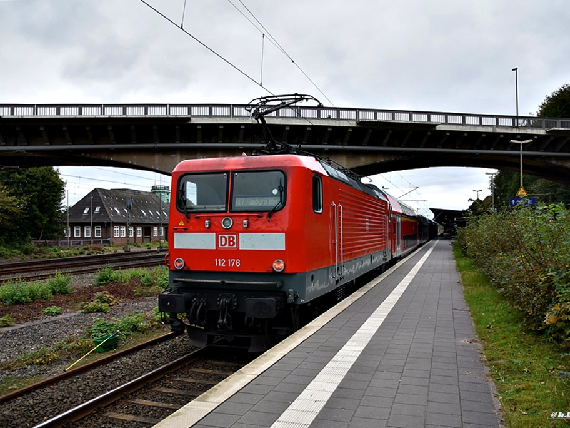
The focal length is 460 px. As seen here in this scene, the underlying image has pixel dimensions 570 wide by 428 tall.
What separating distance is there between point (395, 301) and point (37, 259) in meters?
25.9

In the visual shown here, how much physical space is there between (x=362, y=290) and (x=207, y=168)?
20.9 ft

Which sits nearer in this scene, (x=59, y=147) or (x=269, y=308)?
(x=269, y=308)

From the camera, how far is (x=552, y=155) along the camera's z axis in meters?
29.8

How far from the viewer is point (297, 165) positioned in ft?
24.1

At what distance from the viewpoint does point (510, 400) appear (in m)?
4.44

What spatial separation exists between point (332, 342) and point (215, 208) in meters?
2.86

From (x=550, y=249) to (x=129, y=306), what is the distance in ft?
34.2

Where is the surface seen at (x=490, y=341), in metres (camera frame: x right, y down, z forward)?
(3.03, 1.88, 6.82)

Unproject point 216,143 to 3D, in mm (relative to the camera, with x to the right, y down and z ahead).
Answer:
(-3810, -3918, 25797)

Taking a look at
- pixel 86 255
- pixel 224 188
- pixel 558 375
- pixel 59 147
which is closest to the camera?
pixel 558 375

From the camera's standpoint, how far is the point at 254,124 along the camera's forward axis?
25163 mm

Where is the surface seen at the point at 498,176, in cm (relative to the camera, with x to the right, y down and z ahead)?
(3439, -599, 7442)

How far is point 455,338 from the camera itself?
713 cm

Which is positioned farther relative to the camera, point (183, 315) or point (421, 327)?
point (183, 315)

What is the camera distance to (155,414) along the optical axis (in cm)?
550

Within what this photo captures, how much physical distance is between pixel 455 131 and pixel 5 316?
24.6 meters

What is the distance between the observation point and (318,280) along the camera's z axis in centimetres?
798

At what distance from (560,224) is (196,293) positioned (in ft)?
18.1

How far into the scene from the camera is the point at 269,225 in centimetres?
720

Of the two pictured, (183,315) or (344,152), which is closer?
(183,315)

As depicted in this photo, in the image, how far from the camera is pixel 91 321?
10.9 metres

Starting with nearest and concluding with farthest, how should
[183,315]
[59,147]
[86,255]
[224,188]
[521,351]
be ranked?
[521,351] → [224,188] → [183,315] → [59,147] → [86,255]
